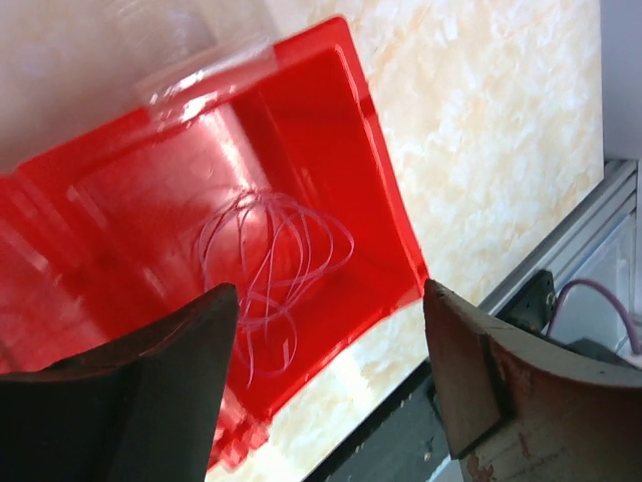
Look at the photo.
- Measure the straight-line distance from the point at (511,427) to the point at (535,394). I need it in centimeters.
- 1.3 cm.
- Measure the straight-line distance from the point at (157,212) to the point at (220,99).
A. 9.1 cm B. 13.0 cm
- A
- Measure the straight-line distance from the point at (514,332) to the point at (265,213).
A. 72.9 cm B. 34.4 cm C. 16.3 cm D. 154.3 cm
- C
